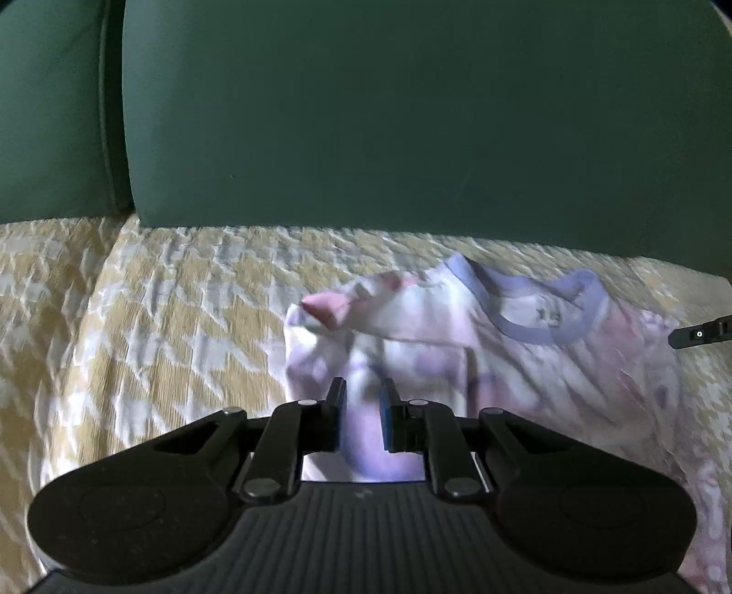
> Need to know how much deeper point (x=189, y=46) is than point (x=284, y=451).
approx. 7.8 cm
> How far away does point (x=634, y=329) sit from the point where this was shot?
approx. 26.8 cm
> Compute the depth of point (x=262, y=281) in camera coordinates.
approx. 22.6 cm
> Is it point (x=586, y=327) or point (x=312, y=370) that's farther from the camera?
point (x=586, y=327)
